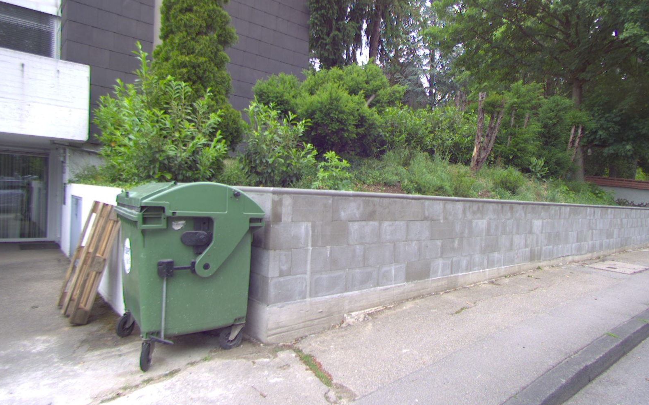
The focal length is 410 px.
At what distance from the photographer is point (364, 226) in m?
4.54

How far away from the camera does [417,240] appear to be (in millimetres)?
5144

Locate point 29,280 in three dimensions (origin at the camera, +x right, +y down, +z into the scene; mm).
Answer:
(-4112, 1057, 5837)

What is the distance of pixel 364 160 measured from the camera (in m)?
8.41

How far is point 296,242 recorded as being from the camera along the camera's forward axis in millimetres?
3974

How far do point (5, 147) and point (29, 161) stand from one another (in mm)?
496

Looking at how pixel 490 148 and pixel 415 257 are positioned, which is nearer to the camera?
pixel 415 257

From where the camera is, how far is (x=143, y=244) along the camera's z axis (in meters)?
3.17

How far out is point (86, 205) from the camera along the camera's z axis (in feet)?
25.9

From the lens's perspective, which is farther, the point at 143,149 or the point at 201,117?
the point at 201,117

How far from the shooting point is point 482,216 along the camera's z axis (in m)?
6.11

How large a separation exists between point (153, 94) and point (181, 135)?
2.70 ft

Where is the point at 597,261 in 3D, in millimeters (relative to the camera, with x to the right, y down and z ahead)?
(5790, 1195, 8412)

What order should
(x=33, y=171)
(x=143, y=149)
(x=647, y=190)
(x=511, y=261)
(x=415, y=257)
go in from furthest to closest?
(x=647, y=190) → (x=33, y=171) → (x=511, y=261) → (x=415, y=257) → (x=143, y=149)

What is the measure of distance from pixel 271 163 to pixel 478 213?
315cm

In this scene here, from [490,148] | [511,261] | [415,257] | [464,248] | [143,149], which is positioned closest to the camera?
[143,149]

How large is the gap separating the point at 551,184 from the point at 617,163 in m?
12.7

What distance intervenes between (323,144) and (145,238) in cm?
492

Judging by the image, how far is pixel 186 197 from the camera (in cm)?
332

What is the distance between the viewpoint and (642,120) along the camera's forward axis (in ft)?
53.4

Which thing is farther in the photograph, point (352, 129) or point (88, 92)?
point (88, 92)

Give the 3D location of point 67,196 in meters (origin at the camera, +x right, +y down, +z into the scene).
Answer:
(-4.78, -0.11, 7.80)

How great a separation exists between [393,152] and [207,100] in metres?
4.26
